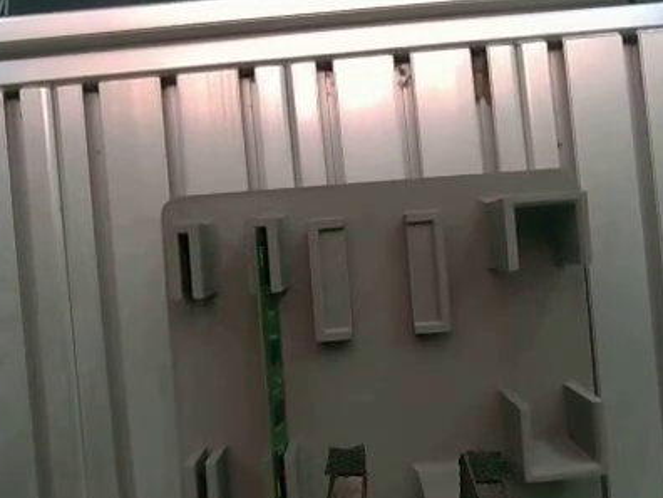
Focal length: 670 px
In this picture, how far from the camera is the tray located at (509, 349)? 12.9 inches
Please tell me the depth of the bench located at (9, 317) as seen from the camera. 13.5 inches
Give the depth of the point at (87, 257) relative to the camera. 13.4 inches
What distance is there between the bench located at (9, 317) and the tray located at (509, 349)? 9.9 inches
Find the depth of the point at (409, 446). 13.0 inches
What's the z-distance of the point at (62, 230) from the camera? 13.5 inches
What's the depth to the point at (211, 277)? 12.8 inches
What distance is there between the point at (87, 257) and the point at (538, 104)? 9.5 inches
